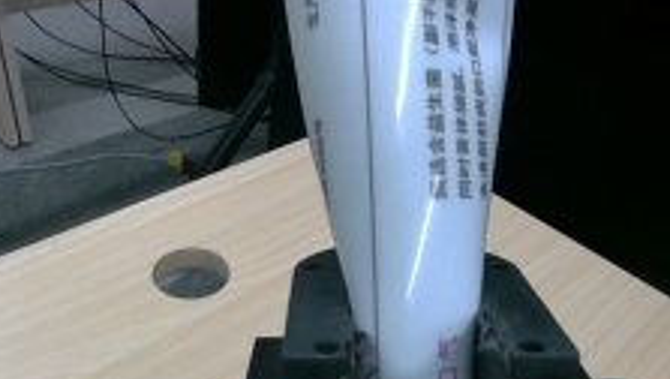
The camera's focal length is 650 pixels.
> Please tell me the depth of pixel (121, 70) as seen from the camera.
(A) 7.01 m
(B) 1.97 m
(C) 3.71 m
(D) 13.23 m
(B) 1.97 m
> I need to know: is pixel (13, 227) over 0.6 m from the camera?
(A) No
(B) Yes
(B) Yes
> What's the camera's distance to pixel (124, 224)?
(A) 1.36 m
(B) 0.78 m
(C) 2.35 m
(D) 0.45 m
(D) 0.45 m
> distance camera pixel (82, 88)
(A) 1.88 m
(B) 3.10 m
(A) 1.88 m
> Pixel (196, 314) to pixel (82, 88), how far?
(A) 1.12 m
(B) 1.66 m
(C) 0.76 m
(B) 1.66 m
> Tell me the distance from the viewpoint to pixel (190, 40).
(A) 7.62 m
(B) 2.06 m
(C) 3.97 m
(B) 2.06 m
> What's the as-the-crow-flies distance from pixel (124, 224) to pixel (121, 70)?
(A) 1.63 m
(B) 2.67 m
(A) 1.63 m
> Camera-to-pixel (196, 314) range?
(A) 0.27 m
(B) 0.39 m
(B) 0.39 m
